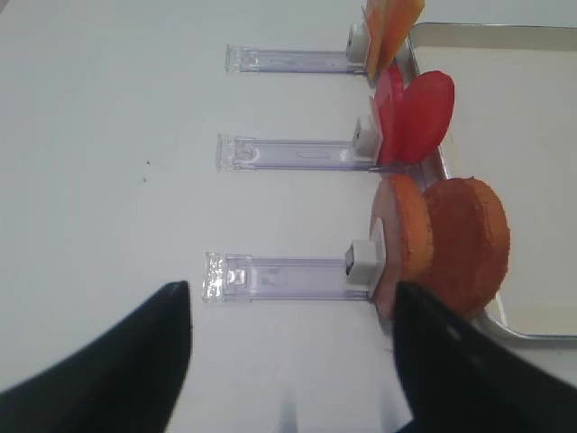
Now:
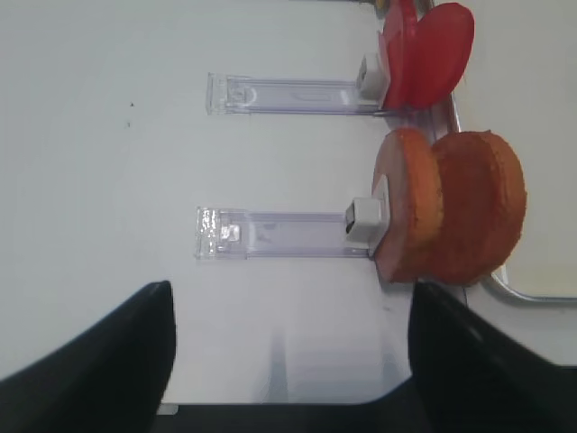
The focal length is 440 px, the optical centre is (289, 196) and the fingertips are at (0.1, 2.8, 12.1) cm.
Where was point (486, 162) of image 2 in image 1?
[470, 203]
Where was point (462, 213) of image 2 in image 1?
[453, 251]
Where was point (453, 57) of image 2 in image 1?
[437, 116]
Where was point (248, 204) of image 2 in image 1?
[253, 250]
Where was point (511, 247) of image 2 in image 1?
[500, 280]
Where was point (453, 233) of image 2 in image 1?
[445, 271]
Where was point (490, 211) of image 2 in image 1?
[477, 246]
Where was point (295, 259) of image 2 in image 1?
[298, 301]
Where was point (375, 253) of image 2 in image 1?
[374, 295]
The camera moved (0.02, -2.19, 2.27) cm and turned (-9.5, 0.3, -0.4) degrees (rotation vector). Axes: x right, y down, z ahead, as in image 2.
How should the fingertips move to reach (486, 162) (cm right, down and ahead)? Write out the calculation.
Match in image 1: (470, 203)
Lens distortion: small
With the camera's turn undone = (470, 203) rotated by (9.5, -0.3, 0.4) degrees = (469, 131)
Shift in y = 131 - 162 = -31 px
Pixels from centre = 131 - 196 = -65 px
Depth = (focal length * move down - pixels from centre * move ahead) / shift = (440 * (-2.19) - (-65) * 2.27) / (-31) = (-963.6 - (-147.55)) / (-31) = -816.05 / (-31) = 26.3 cm
Right of the camera ≈ 11.6 cm
Down from the camera ≈ -2.0 cm
From the fingertips = (right, down, depth) - fingertips = (11.6, -2.0, 26.3) - (0.1, 2.8, 12.1) = (11.5, -4.8, 14.2) cm
Would closing now pinch that exact spot? no
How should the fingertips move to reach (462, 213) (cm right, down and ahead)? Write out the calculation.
Match in image 1: (453, 251)
Lens distortion: small
With the camera's turn undone = (453, 251) rotated by (9.5, -0.3, 0.4) degrees = (449, 179)
Shift in y = 179 - 213 = -34 px
Pixels from centre = 179 - 196 = -17 px
Depth = (focal length * move down - pixels from centre * move ahead) / shift = (440 * (-2.19) - (-17) * 2.27) / (-34) = (-963.6 - (-38.59)) / (-34) = -925.01 / (-34) = 27.2 cm
Right of the camera = (x - centre x) * depth / focal length = (462 - 289) * 27.2 / 440 = 10.7 cm
Down from the camera = (y - centre y) * depth / focal length = (213 - 196) * 27.2 / 440 = 1.1 cm
From the fingertips = (right, down, depth) - fingertips = (10.7, 1.1, 27.2) - (0.1, 2.8, 12.1) = (10.6, -1.7, 15.1) cm
Would closing now pinch that exact spot? no
